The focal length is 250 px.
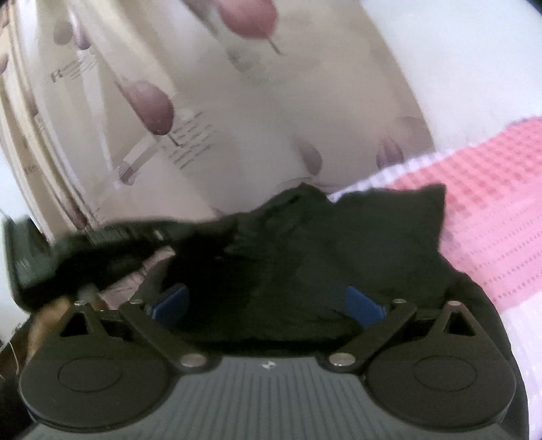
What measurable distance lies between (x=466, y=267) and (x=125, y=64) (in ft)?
2.164

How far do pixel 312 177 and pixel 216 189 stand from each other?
0.213 metres

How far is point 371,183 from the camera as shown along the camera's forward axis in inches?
16.90

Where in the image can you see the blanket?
(490, 203)

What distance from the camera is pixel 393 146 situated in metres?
0.406

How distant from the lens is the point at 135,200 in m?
0.683

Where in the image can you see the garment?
(338, 243)

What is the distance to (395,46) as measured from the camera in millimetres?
314

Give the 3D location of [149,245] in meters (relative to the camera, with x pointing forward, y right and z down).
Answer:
(0.210, -0.111, 0.017)

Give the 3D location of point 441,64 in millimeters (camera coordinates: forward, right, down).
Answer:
(300, 302, -289)

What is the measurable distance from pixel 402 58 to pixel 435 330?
0.452 meters

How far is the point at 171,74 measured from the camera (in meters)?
0.414

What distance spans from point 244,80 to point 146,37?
0.254 meters

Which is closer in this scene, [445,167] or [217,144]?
[445,167]

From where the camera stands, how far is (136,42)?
1.225 ft

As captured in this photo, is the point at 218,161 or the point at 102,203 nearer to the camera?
the point at 218,161

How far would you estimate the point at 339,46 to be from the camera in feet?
1.075

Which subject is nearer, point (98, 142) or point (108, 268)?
point (108, 268)

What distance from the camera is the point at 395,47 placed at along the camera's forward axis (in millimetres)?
315
